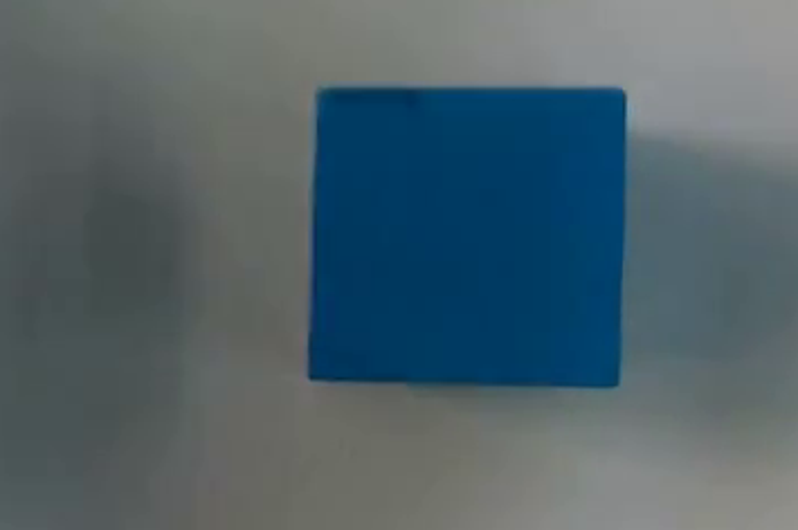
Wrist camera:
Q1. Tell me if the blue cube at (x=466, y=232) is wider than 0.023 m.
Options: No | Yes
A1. Yes

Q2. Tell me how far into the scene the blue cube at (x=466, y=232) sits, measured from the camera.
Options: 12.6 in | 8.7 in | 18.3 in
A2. 8.7 in

